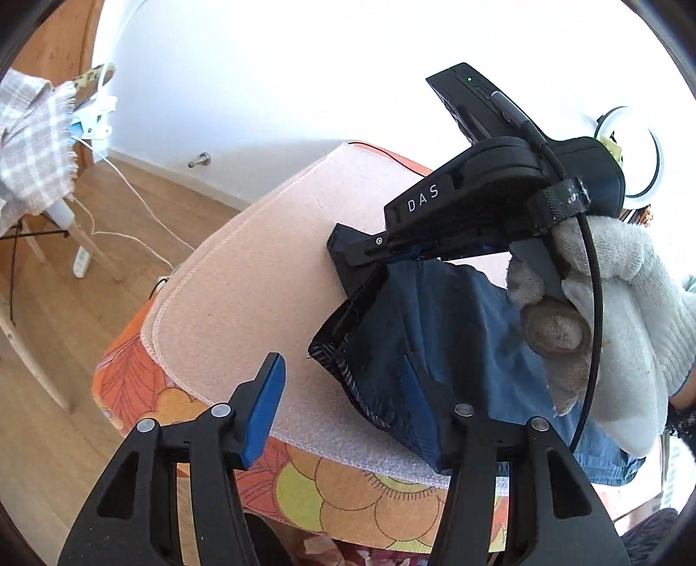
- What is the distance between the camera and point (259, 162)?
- 680 mm.
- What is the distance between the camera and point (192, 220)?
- 725 mm.
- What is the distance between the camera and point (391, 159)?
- 498 mm.
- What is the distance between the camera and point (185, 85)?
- 557 mm.
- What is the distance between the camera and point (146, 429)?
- 58 mm.
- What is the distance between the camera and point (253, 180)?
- 726 mm.
